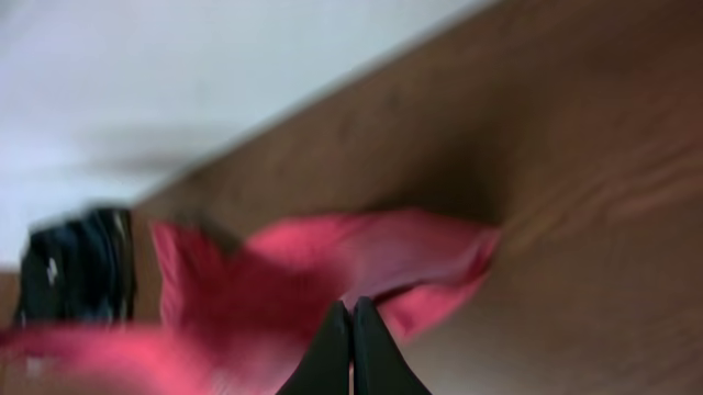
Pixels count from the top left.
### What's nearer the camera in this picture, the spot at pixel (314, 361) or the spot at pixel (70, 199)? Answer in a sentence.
Pretty sure it's the spot at pixel (314, 361).

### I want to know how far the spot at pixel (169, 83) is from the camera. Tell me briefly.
19.9 inches.

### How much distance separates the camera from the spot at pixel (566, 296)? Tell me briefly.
15.5 inches.

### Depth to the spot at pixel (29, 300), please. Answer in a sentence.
Its depth is about 28.1 inches.

